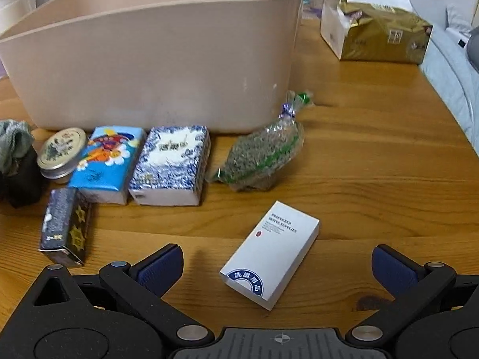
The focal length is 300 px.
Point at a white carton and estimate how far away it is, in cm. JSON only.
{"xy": [273, 253], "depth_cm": 16.1}
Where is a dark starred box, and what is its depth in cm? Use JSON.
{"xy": [66, 225], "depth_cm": 15.1}
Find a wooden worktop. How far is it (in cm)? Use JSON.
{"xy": [364, 146], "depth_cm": 24.8}
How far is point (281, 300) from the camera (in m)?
0.158
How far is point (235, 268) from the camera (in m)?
0.154
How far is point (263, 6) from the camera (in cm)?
15.2
